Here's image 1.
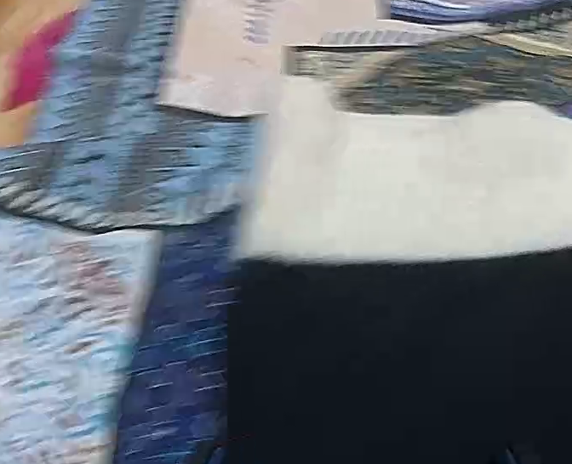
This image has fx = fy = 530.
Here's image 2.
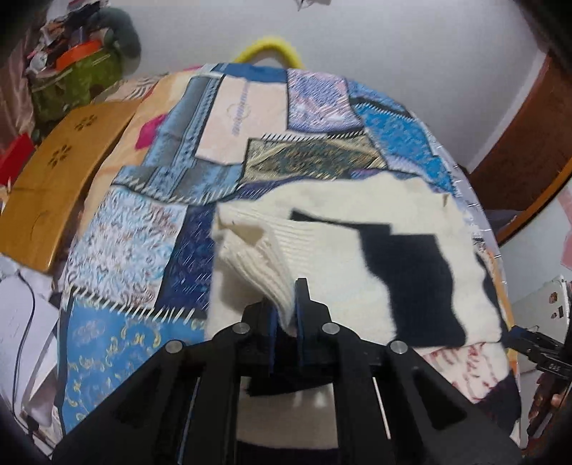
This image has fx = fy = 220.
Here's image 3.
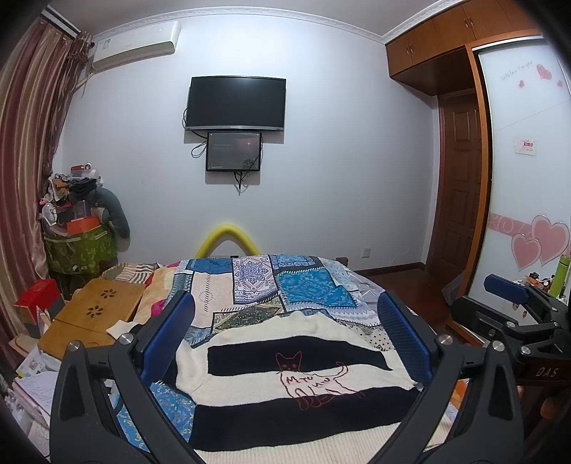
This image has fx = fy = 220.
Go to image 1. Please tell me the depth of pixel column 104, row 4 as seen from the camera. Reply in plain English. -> The camera sees pixel column 104, row 4 at a depth of 393 millimeters.
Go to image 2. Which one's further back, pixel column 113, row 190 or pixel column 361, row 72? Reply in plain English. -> Measured from the camera, the farther of pixel column 113, row 190 and pixel column 361, row 72 is pixel column 361, row 72.
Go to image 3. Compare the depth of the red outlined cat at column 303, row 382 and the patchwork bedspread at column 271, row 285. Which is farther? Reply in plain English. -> When the red outlined cat at column 303, row 382 and the patchwork bedspread at column 271, row 285 are compared by camera distance, the farther is the patchwork bedspread.
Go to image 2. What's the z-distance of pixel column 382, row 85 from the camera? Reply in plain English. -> From the lens, pixel column 382, row 85 is about 1163 millimeters away.
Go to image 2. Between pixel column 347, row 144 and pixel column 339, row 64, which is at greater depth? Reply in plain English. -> Ranking pixel column 347, row 144 and pixel column 339, row 64 by depth, the farther comes out as pixel column 339, row 64.
